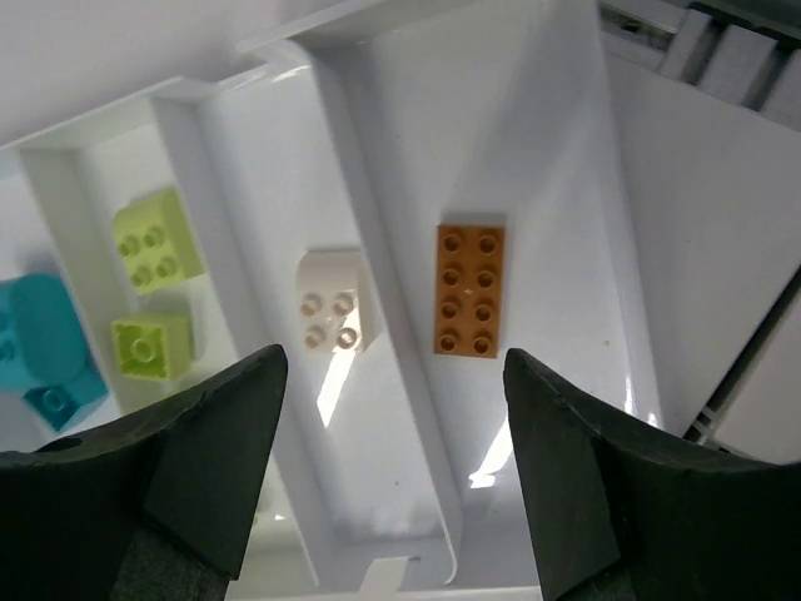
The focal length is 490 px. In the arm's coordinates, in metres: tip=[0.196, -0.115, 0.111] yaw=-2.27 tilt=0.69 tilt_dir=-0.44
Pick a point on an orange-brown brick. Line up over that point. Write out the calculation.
Orange-brown brick: at (468, 306)
Where the gripper would land: (441, 296)
Gap right in the image ≈ 0.013 m
Gap up in the image ≈ -0.003 m
Image right, in the arm's axes = (cos(yaw), sin(yaw)) = (cos(-2.27), sin(-2.27)) = (-0.644, -0.765)
Image up, in the arm's axes = (-sin(yaw), cos(yaw)) = (0.765, -0.644)
Move = gap right * image right + gap up * image up = 0.013 * (-0.644, -0.765) + (-0.003) * (0.765, -0.644) = (-0.011, -0.008) m
New position = tip + move = (0.196, -0.115) + (-0.011, -0.008) = (0.185, -0.123) m
Distance to move = sqrt((-0.011)^2 + (-0.008)^2) = 0.014 m
Already lined up (within 0.02 m)? 0.014 < 0.02, so yes
